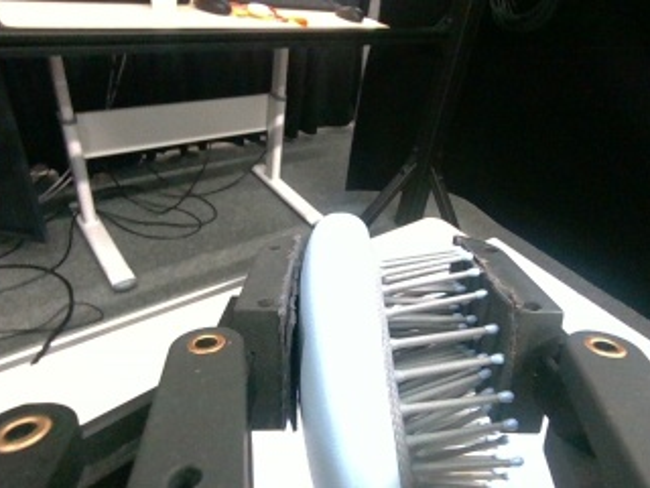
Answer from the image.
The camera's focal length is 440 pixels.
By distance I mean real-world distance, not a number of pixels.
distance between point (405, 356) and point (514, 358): 0.021 m.
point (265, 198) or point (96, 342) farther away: Point (265, 198).
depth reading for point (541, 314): 0.076 m.
